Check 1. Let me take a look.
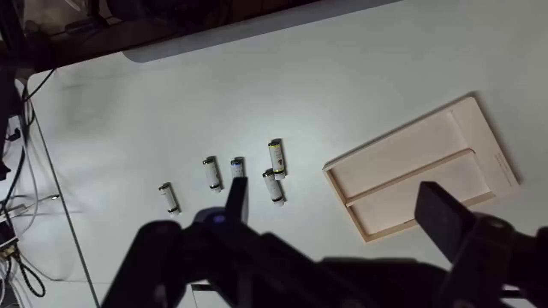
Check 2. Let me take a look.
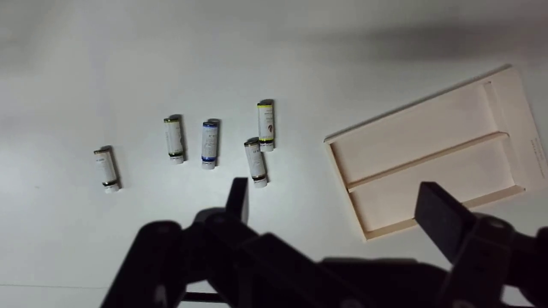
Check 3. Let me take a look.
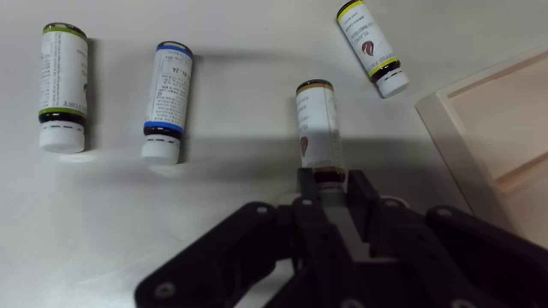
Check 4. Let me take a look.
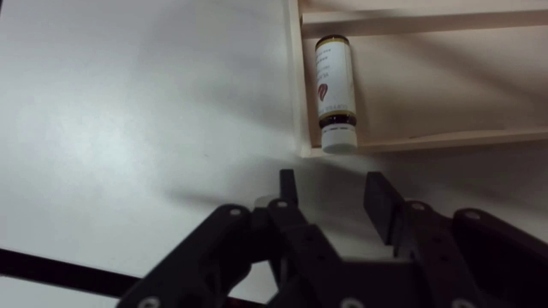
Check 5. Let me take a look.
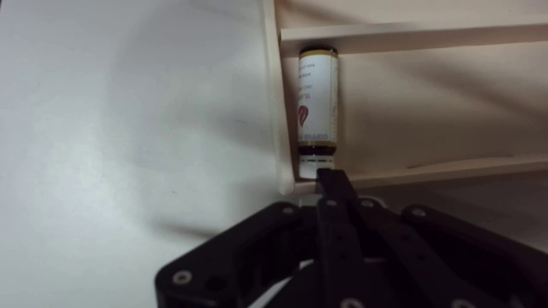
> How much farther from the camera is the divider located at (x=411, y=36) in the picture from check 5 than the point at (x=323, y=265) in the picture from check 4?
11.9 cm
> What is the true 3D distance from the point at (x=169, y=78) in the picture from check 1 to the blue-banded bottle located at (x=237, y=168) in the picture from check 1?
24.5 cm
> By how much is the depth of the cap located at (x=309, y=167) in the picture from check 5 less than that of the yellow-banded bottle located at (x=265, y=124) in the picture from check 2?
30.8 cm
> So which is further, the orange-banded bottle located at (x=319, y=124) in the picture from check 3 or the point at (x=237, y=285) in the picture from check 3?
the orange-banded bottle located at (x=319, y=124) in the picture from check 3
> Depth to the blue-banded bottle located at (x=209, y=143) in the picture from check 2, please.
51.1 cm
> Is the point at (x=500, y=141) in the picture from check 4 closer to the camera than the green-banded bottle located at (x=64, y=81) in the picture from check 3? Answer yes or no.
no
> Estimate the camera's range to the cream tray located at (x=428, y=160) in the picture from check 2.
49.5 cm
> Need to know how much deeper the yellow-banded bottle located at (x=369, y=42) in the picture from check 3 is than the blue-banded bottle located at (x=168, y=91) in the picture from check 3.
4.6 cm
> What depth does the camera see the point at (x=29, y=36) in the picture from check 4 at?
21.2 cm
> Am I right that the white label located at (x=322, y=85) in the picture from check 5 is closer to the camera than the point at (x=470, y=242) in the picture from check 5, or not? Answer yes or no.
no
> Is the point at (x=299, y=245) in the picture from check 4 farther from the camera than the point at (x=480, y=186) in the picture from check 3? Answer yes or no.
no
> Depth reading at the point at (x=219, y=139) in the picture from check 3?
21.6 cm
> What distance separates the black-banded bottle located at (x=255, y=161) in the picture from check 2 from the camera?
51.3 cm
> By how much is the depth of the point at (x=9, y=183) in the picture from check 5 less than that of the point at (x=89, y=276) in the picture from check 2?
41.8 cm
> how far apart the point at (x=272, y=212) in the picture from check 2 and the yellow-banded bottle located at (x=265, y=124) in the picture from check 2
15.7 cm
